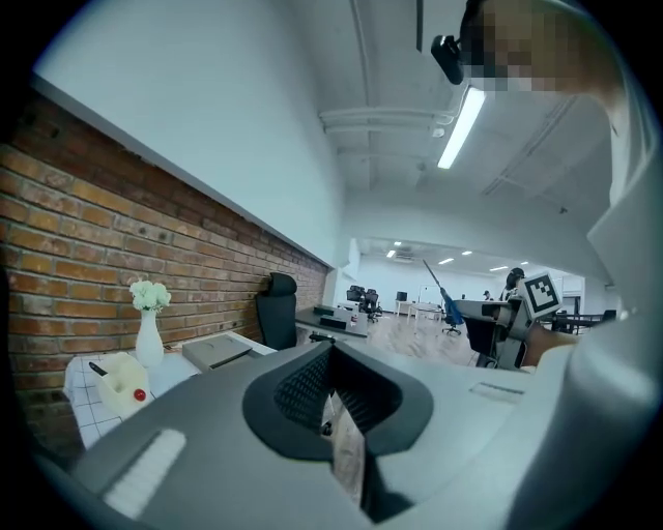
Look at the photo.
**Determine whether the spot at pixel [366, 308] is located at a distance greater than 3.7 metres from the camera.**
yes

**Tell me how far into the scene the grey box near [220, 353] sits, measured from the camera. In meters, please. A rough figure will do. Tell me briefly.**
0.5 metres from the camera.

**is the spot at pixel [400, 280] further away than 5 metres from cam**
yes

